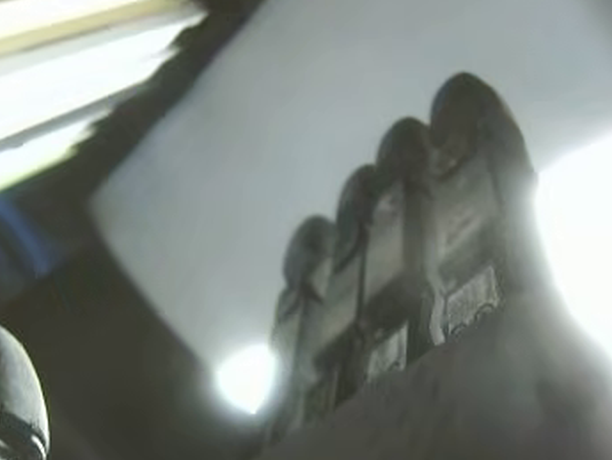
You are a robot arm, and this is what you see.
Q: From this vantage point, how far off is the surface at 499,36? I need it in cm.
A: Close to 34.1 centimeters.
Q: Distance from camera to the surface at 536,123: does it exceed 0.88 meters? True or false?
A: False
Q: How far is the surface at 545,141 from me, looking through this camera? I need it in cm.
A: Around 36.3 centimeters.
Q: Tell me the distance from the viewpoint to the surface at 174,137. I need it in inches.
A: Its depth is about 20.3 inches.
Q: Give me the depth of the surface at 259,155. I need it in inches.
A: Roughly 18.7 inches from the viewpoint.
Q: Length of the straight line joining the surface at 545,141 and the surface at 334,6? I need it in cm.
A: roughly 15.4 centimeters
